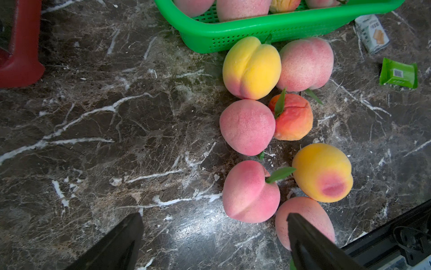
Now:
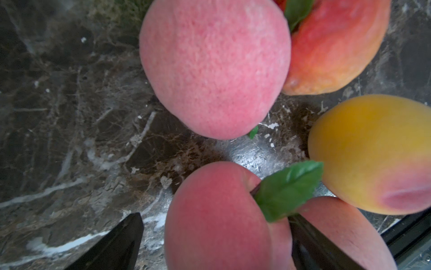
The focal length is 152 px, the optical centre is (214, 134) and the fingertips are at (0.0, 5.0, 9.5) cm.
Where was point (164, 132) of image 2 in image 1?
[218, 152]
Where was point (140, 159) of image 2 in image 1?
[206, 163]
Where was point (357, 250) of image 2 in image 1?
[310, 213]
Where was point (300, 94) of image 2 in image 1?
[283, 139]
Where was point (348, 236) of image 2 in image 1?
[307, 208]
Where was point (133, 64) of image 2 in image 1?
[209, 121]
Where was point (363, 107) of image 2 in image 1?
[312, 148]
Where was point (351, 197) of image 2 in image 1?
[310, 191]
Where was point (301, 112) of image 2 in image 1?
[288, 149]
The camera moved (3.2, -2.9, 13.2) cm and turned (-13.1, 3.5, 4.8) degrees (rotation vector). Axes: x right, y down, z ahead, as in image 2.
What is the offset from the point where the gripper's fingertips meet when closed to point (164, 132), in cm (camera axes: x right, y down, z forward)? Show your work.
Match in image 1: (218, 152)
Lens distortion: small
With the camera's turn undone = (218, 152) rotated by (13.1, -3.5, -4.8) degrees = (209, 117)
Parallax in x = 209 - 164 = 45 px
Pixels from centre = 209 - 214 = -5 px
Depth = (focal length · move right - pixels from centre · move ahead) / parallax = (152 · 3.2 - (-5) · 13.2) / 45 = (486.4 - (-66)) / 45 = 552.4 / 45 = 12.3 cm
Right of the camera = (x - centre x) · depth / focal length = (164 - 214) · 12.3 / 152 = -4.0 cm
Down from the camera = (y - centre y) · depth / focal length = (132 - 134) · 12.3 / 152 = -0.2 cm
Offset = (right, down, depth) - fingertips = (-4.0, -0.2, 12.3) - (0.0, 5.0, 9.5) = (-4.0, -5.2, 2.8) cm
Would closing now pinch that exact spot? no
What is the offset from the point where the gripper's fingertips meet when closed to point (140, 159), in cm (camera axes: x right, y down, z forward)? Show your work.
Match in image 1: (206, 163)
Lens distortion: small
With the camera's turn undone = (206, 163) rotated by (13.1, -3.5, -4.8) degrees = (198, 129)
Parallax in x = 198 - 140 = 58 px
Pixels from centre = 198 - 214 = -16 px
Depth = (focal length · move right - pixels from centre · move ahead) / parallax = (152 · 3.2 - (-16) · 13.2) / 58 = (486.4 - (-211.2)) / 58 = 697.6 / 58 = 12.0 cm
Right of the camera = (x - centre x) · depth / focal length = (140 - 214) · 12.0 / 152 = -5.8 cm
Down from the camera = (y - centre y) · depth / focal length = (159 - 134) · 12.0 / 152 = 2.0 cm
Offset = (right, down, depth) - fingertips = (-5.8, 2.0, 12.0) - (0.0, 5.0, 9.5) = (-5.8, -3.0, 2.5) cm
Would closing now pinch that exact spot? no
